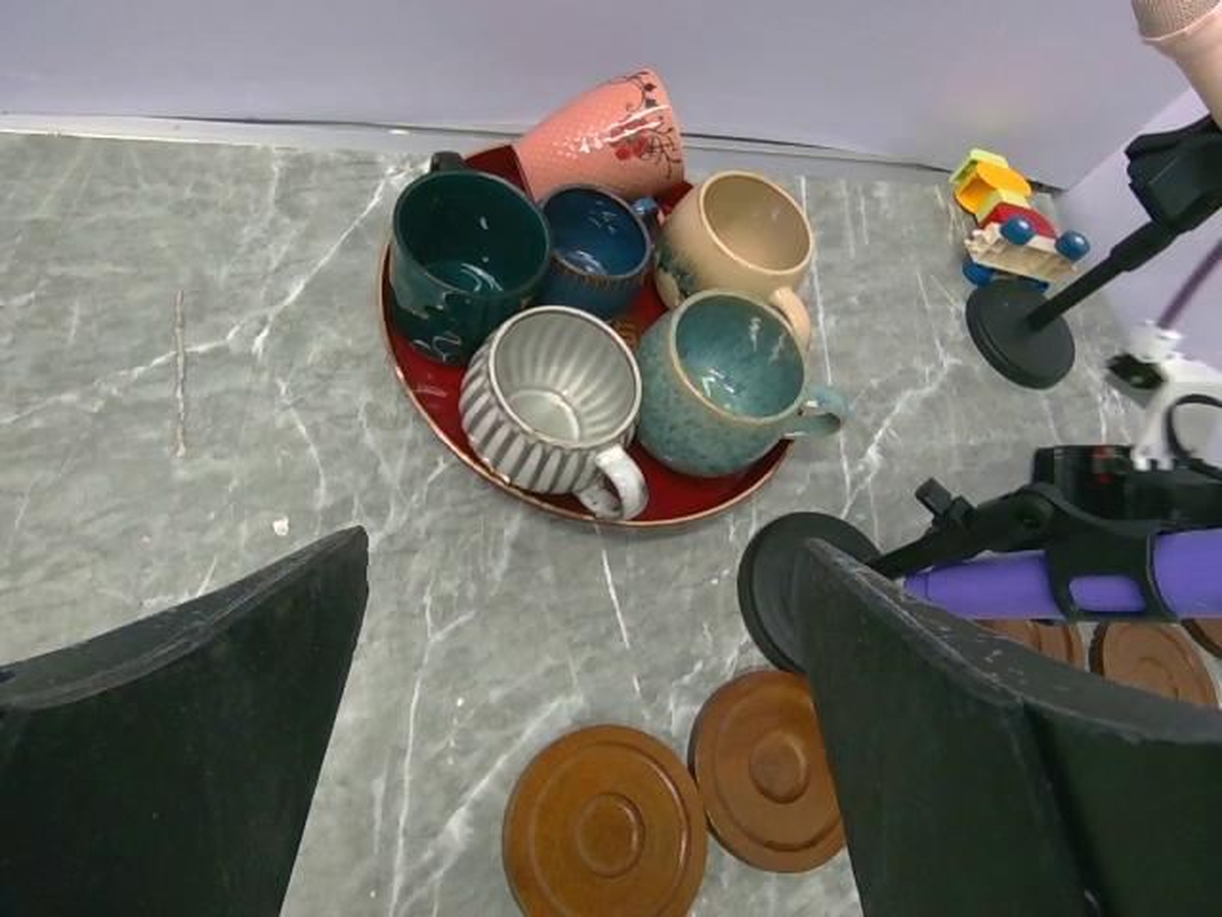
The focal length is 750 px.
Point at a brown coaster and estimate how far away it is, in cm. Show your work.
Location: (604, 816)
Edge pixels: (505, 821), (703, 821)
Span in pixels = 703 - 505 = 198 px
Real span ≈ 10.7 cm
Depth = focal length · real span / span in pixels = 750 · 10.7 / 198 = 40.5 cm
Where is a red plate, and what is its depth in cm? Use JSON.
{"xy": [680, 497], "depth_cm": 47.7}
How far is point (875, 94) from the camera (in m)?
0.657
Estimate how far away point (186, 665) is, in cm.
8.7
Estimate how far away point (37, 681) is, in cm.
7.5
